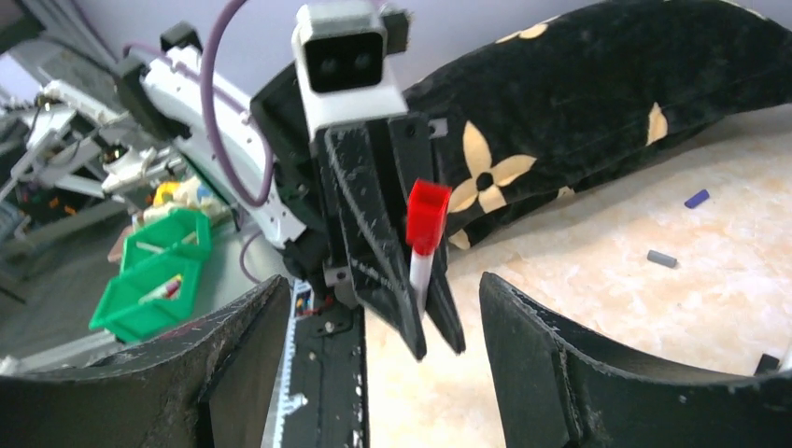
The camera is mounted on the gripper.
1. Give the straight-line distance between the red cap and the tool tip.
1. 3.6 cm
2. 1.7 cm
1. 3.6 cm
